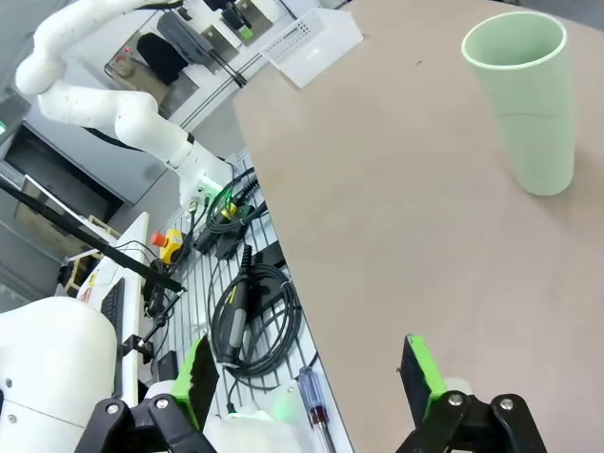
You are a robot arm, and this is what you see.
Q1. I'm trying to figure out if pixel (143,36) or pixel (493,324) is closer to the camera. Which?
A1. Pixel (493,324).

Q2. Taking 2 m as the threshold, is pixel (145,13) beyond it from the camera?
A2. Yes.

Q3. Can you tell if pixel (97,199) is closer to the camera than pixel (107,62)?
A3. No.

